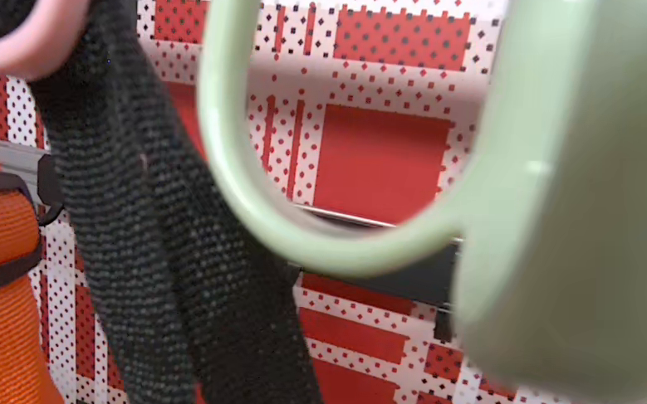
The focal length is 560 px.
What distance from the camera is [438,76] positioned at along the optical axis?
0.999ft

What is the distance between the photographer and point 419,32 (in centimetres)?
30.5

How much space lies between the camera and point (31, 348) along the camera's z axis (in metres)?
0.150

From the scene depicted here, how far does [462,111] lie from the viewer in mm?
303

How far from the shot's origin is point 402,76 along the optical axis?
1.018 feet

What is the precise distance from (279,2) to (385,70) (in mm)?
70

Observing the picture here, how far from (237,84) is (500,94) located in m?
0.030

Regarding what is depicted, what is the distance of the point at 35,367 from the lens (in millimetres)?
150

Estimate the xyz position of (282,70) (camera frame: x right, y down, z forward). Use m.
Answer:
(-0.025, -0.066, 0.330)

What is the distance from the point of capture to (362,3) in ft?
1.027

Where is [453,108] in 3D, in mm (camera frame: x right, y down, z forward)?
(63, -41, 304)

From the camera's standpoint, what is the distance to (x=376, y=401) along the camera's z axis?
13.14 inches

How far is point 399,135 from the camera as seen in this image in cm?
31.3

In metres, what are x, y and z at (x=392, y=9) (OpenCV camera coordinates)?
(0.032, -0.087, 0.309)
